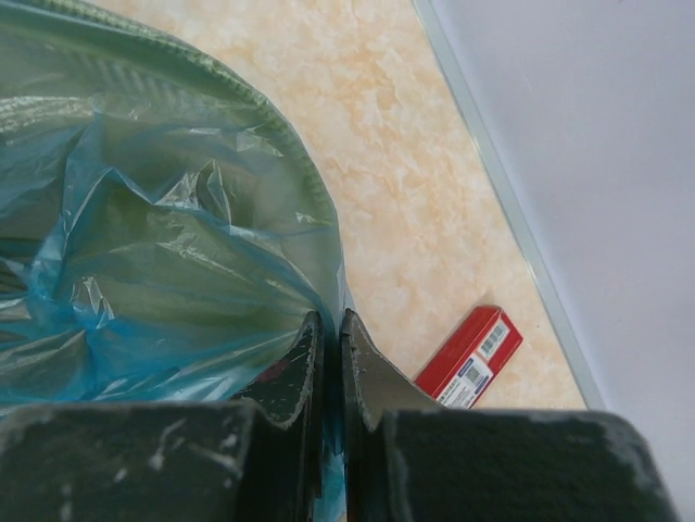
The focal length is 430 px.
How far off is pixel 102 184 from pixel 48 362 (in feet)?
0.317

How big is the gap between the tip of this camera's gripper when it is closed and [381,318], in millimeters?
324

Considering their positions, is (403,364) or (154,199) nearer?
(154,199)

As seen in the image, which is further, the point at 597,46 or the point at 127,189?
the point at 597,46

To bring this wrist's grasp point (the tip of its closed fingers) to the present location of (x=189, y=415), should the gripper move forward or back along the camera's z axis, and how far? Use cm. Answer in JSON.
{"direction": "back", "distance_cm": 11.6}

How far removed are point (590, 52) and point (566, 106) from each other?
0.178ft

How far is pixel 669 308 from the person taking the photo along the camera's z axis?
41.8cm

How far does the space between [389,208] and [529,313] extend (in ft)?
0.717

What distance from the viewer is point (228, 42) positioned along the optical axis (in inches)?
17.44

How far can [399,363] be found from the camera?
47.0 centimetres

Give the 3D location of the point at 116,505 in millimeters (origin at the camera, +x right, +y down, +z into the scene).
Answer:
(-16, 16, 29)

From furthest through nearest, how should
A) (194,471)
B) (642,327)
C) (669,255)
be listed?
(642,327), (669,255), (194,471)

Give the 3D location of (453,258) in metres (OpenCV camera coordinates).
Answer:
(0.124, -0.007, 0.496)

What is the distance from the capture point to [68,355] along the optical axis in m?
0.221

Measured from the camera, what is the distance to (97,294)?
0.721 ft

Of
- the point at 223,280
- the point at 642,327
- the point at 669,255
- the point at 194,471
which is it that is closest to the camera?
the point at 194,471

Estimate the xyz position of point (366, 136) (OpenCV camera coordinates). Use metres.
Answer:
(0.021, -0.144, 0.477)

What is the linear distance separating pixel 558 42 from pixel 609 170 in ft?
0.431

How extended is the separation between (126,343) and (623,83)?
1.414ft

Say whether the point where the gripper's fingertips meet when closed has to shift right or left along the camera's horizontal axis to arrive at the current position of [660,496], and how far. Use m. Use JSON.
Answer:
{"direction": "right", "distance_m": 0.026}

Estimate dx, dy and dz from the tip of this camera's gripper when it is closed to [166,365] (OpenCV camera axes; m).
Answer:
(-0.088, 0.031, 0.065)

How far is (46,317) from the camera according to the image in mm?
222

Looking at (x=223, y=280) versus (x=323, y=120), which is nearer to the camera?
(x=223, y=280)

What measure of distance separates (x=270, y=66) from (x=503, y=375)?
438mm

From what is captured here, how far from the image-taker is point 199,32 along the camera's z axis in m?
0.435

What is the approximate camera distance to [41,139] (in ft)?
0.688

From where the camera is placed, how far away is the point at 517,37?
1.444ft
